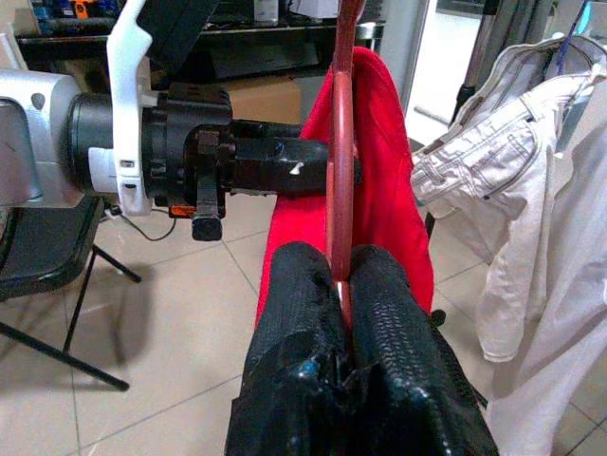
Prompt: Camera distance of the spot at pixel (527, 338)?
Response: 631 millimetres.

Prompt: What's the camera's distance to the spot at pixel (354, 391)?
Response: 61 millimetres.

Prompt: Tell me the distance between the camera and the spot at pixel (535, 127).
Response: 486 millimetres.

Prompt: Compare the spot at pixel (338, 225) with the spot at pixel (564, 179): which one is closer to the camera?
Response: The spot at pixel (338, 225).

